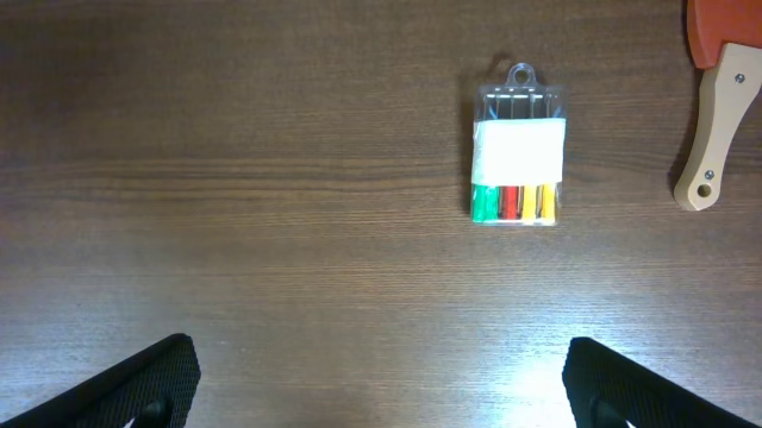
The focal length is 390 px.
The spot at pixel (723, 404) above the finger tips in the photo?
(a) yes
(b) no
b
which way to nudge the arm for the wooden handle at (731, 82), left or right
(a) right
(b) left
a
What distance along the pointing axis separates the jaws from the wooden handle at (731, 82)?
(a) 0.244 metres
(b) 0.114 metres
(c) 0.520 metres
a
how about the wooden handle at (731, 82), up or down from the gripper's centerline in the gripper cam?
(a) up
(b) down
a
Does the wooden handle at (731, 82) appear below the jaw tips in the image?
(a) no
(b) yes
a
